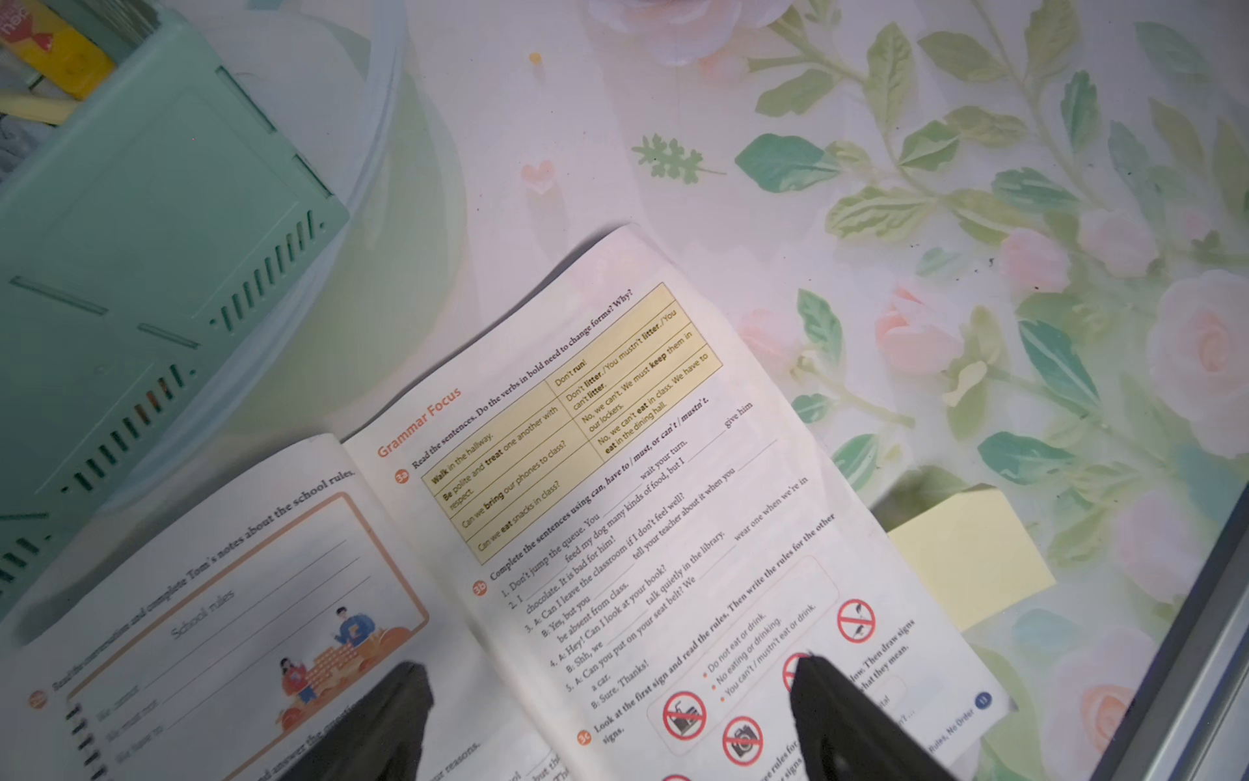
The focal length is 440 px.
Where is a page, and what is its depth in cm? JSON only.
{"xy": [652, 543], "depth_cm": 19.0}
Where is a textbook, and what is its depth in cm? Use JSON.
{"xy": [587, 530], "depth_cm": 18.8}
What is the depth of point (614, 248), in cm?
20.4
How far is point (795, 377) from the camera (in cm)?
21.0
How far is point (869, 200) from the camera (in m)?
0.225
